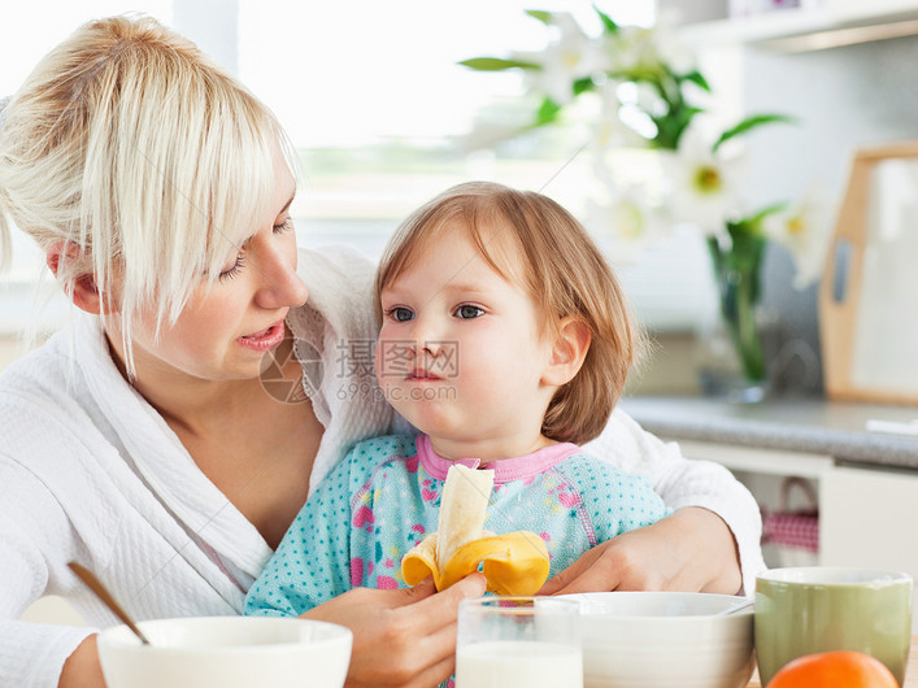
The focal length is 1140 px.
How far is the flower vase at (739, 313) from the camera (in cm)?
253.1
